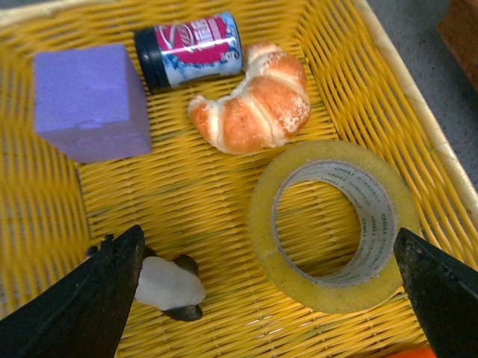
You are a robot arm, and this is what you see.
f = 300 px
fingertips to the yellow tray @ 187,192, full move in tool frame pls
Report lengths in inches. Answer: 2.0 left; 2.3 down; 4.8 forward
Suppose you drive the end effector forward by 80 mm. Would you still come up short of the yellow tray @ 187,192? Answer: yes
